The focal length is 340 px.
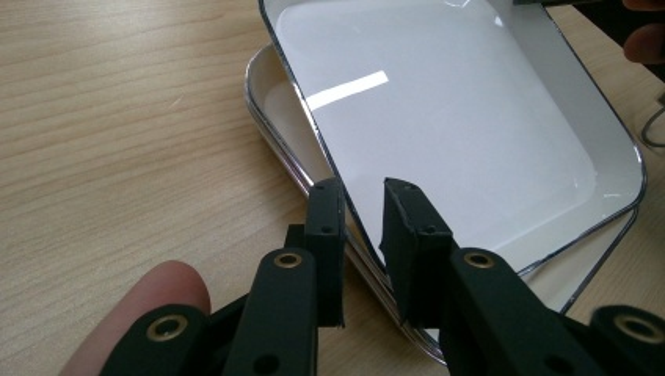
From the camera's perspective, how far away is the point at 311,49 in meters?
0.16

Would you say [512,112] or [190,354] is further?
[512,112]

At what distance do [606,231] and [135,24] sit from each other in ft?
0.84

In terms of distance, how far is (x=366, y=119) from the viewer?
0.16 metres

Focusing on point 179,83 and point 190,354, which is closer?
point 190,354

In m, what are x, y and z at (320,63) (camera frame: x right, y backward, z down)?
(-0.006, -0.161, -0.059)

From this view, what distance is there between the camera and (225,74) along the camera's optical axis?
0.534 ft

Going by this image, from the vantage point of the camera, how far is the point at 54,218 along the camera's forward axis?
0.368 feet

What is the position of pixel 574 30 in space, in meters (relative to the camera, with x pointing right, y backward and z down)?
(0.216, -0.301, -0.141)

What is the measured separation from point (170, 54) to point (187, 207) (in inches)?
3.19

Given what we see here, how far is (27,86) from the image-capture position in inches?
5.19

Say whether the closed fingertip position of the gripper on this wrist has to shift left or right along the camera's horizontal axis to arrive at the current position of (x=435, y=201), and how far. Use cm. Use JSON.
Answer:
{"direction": "right", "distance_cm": 3.5}

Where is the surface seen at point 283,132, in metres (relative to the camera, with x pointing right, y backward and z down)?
(-0.021, -0.141, -0.023)

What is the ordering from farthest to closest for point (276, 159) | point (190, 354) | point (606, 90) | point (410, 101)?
point (606, 90) → point (410, 101) → point (276, 159) → point (190, 354)

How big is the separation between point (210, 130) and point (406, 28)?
119 millimetres

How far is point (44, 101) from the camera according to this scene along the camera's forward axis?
0.430ft

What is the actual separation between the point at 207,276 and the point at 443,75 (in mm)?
152

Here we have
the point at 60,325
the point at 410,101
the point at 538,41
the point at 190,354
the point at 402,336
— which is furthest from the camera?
the point at 538,41

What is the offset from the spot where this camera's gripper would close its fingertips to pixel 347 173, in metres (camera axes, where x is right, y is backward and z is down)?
(-0.004, -0.020, -0.013)

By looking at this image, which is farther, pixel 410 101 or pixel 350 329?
pixel 410 101

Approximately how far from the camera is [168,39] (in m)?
0.16

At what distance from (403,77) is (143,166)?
0.419 feet

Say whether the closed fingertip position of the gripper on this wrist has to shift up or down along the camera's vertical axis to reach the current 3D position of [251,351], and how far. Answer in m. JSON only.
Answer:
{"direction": "down", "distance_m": 0.017}

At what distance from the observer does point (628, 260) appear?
179mm

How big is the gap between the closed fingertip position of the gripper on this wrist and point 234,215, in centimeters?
5.0

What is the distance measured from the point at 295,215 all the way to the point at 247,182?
0.079 feet

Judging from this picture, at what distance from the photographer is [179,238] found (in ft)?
0.40
